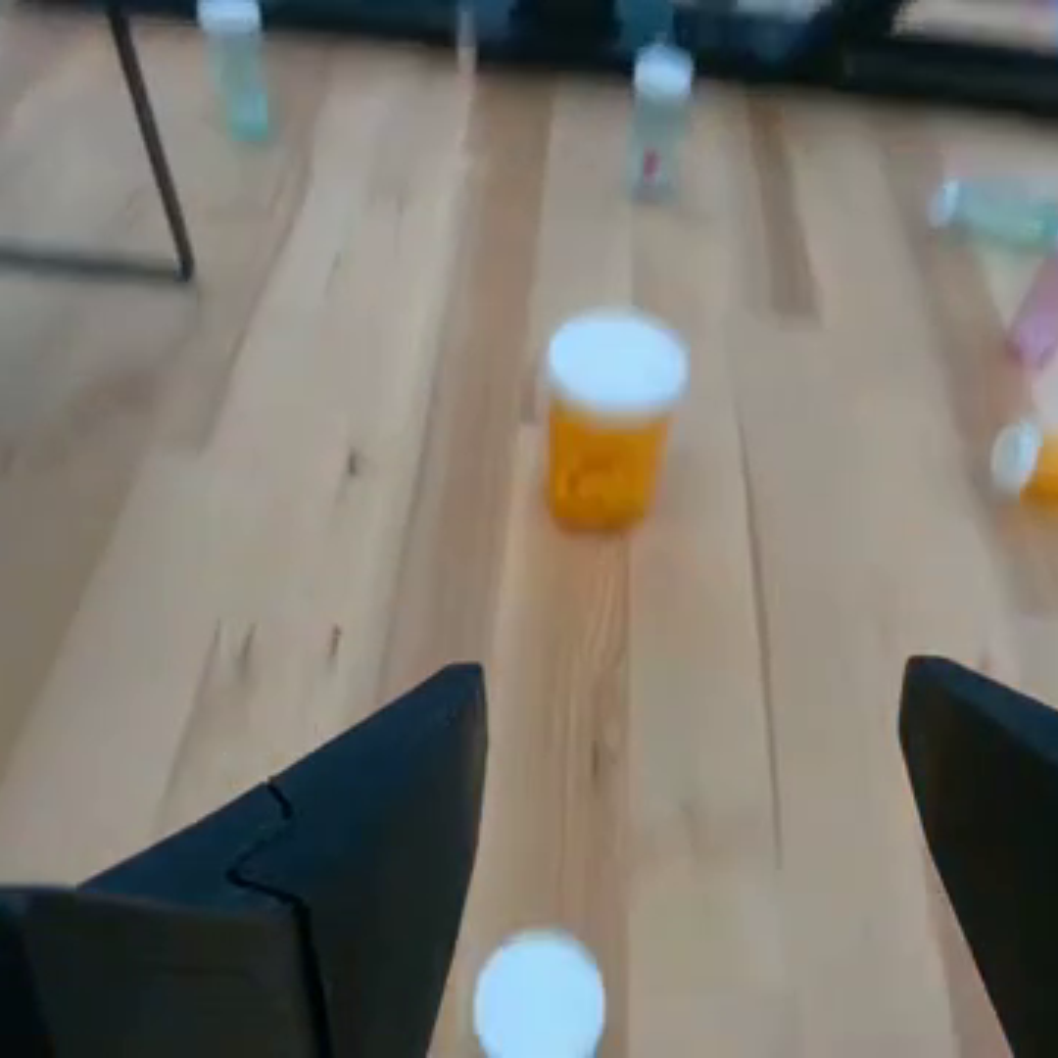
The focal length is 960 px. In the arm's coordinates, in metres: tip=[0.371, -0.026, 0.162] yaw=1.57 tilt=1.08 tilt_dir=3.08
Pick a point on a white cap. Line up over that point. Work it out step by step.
White cap: at (542, 980)
Going straight down, the gripper lands at: (592, 990)
Error right in the picture ≈ -0.010 m
Error up in the picture ≈ 0.001 m
Picture right, in the arm's axes = (cos(yaw), sin(yaw)) = (cos(1.57), sin(1.57)) = (0.001, 1.000)
Picture up, in the arm's axes = (-sin(yaw), cos(yaw)) = (-1.000, 0.001)
Move = error right × picture right + error up × picture up = -0.010 × (0.001, 1.000) + 0.001 × (-1.000, 0.001) = (-0.001, -0.010) m
Target = tip + move = (0.371, -0.026) + (-0.001, -0.010) = (0.370, -0.036) m
Length of the move = √((-0.001)² + (-0.010)²) = 0.010 m
Lined up to begin with (within 0.02 m)? 0.010 < 0.02, so yes
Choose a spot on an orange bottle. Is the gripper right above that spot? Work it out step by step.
Orange bottle: at (612, 357)
Going straight down, the gripper lands at: (592, 990)
Error right in the picture ≈ 0.003 m
Error up in the picture ≈ 0.185 m
Picture right, in the arm's axes = (cos(yaw), sin(yaw)) = (cos(1.57), sin(1.57)) = (0.001, 1.000)
Picture up, in the arm's axes = (-sin(yaw), cos(yaw)) = (-1.000, 0.001)
Move = error right × picture right + error up × picture up = 0.003 × (0.001, 1.000) + 0.185 × (-1.000, 0.001) = (-0.185, 0.003) m
Target = tip + move = (0.371, -0.026) + (-0.185, 0.003) = (0.186, -0.023) m
Length of the move = √((-0.185)² + 0.003²) = 0.185 m
Lined up (within 0.02 m)? 0.185 ≥ 0.02, so no
